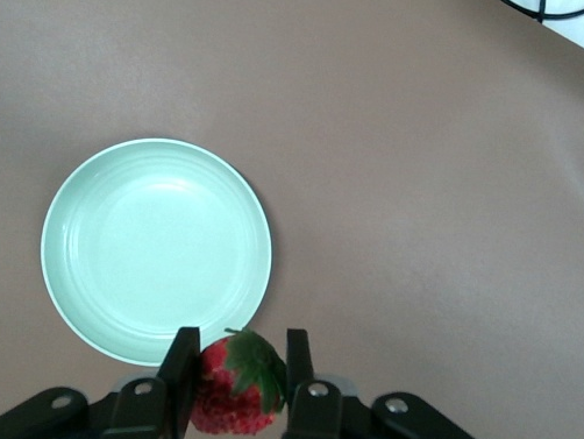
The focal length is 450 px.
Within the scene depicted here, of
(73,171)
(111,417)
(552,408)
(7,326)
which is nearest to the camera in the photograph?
(111,417)

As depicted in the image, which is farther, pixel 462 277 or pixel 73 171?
pixel 462 277

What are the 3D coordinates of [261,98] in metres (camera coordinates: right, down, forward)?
(-0.028, -0.110, 0.403)

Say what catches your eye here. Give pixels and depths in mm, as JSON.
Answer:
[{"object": "plate", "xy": [157, 248], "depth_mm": 404}, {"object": "strawberry", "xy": [226, 393], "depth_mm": 136}]

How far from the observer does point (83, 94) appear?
1.281 ft

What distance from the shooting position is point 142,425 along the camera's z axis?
0.314ft

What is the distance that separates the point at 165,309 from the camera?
408mm

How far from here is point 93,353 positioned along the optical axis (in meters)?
0.41

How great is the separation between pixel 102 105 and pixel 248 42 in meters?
0.14

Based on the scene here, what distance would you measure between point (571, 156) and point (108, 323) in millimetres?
455

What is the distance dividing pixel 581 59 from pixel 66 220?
1.608 feet

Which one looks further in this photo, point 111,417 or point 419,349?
point 419,349

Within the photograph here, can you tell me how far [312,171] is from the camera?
0.41 m

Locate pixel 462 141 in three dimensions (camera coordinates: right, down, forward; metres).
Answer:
(0.158, -0.072, 0.422)

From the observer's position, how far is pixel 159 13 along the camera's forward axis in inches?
15.29

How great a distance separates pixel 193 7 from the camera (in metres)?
0.39

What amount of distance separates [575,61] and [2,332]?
0.59 metres

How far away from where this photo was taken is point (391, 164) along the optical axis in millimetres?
419
